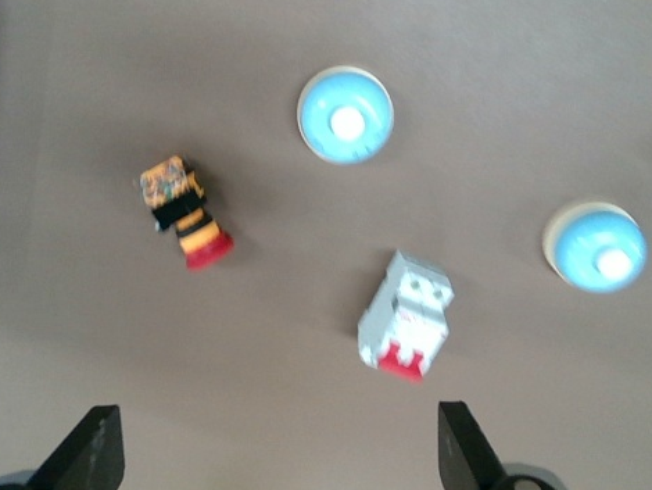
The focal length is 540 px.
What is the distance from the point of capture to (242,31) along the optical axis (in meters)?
0.346

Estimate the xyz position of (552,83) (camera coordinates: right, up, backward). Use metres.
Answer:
(0.152, 0.108, -0.356)

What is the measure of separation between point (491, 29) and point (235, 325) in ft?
0.939

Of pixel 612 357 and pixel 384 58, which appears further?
pixel 612 357

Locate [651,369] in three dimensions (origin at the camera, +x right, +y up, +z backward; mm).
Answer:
(262, -100, -440)

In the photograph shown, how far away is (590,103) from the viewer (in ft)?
1.183

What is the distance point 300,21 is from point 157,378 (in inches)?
12.05

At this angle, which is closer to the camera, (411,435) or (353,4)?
(353,4)

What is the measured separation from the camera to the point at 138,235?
402 mm

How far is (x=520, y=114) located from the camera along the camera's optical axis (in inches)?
14.36

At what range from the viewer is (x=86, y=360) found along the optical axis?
447 mm

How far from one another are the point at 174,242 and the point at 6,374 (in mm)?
200

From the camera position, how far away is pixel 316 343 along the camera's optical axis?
1.431 ft

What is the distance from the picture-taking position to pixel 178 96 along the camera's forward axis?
0.362 meters

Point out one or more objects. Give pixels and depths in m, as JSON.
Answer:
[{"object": "light blue bell", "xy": [343, 115], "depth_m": 0.330}]

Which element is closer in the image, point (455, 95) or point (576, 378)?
point (455, 95)

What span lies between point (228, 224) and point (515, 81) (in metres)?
0.225

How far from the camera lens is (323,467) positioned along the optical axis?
485mm
